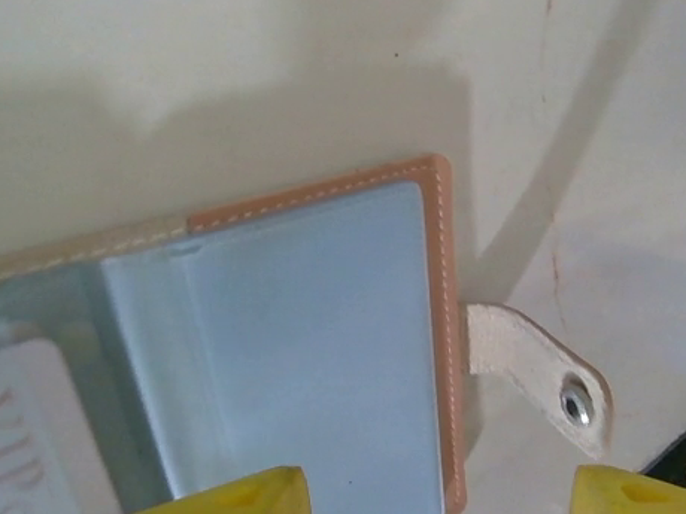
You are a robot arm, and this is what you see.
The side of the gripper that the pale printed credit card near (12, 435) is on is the left.
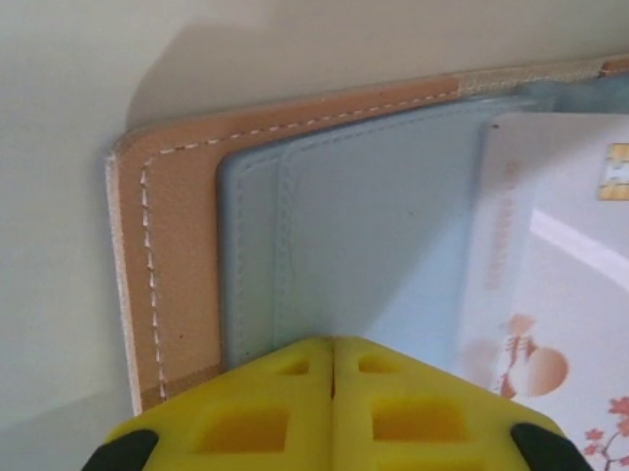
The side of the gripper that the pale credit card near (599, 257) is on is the right.
